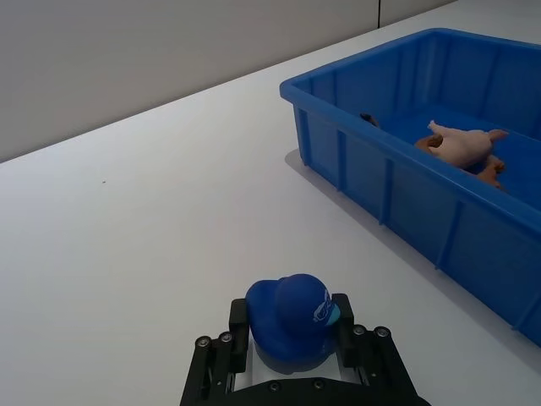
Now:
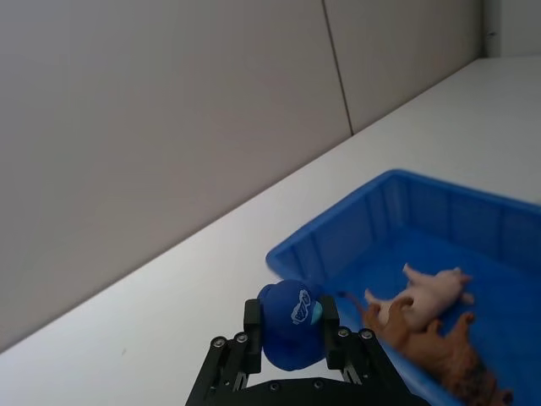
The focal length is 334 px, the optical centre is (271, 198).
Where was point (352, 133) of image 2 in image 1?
[378, 26]
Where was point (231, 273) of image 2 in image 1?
[230, 127]
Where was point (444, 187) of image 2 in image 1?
[495, 42]
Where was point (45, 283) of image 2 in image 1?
[19, 106]
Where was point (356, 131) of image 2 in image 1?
[383, 25]
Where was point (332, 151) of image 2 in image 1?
[355, 39]
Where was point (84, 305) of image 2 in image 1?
[62, 142]
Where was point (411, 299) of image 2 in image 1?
[439, 140]
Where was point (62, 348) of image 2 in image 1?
[36, 173]
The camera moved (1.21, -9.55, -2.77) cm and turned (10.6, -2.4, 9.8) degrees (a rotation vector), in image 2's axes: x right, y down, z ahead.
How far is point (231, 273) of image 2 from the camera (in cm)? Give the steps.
Same point in image 1: (230, 127)
Lens distortion: small
Corrected for the turn = (230, 127) rotated by (-10.6, 2.4, -9.8) degrees = (239, 196)
Shift in y = 196 - 273 = -77 px
Pixels from centre = 196 - 198 = -2 px
Depth = (focal length × move down - pixels from centre × move ahead) / shift = (334 × (-9.55) - (-2) × (-2.77)) / (-77) = (-3189.7 - 5.54) / (-77) = -3195.24 / (-77) = 41.5 cm
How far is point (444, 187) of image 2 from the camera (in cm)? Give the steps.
Same point in image 1: (495, 42)
Lens distortion: small
Corrected for the turn = (495, 42) rotated by (-10.6, 2.4, -9.8) degrees = (474, 75)
Shift in y = 75 - 187 = -112 px
Pixels from centre = 75 - 198 = -123 px
Depth = (focal length × move down - pixels from centre × move ahead) / shift = (334 × (-9.55) - (-123) × (-2.77)) / (-112) = (-3189.7 - 340.71) / (-112) = -3530.41 / (-112) = 31.5 cm
